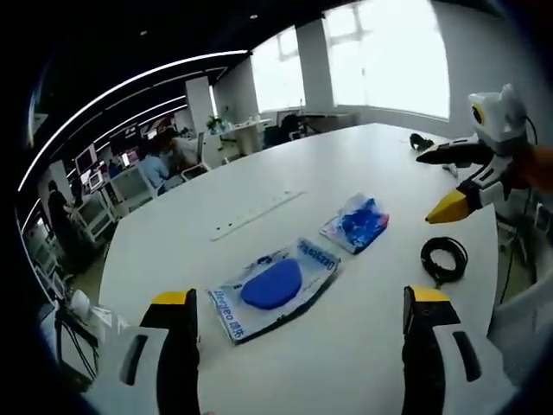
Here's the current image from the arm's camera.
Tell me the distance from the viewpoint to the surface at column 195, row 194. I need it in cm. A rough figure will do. 67
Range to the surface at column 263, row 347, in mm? 205
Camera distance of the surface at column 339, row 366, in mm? 169
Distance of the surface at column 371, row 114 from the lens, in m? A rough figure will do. 2.03
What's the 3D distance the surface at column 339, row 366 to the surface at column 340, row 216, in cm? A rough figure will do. 26
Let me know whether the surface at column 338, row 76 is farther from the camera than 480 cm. Nope.
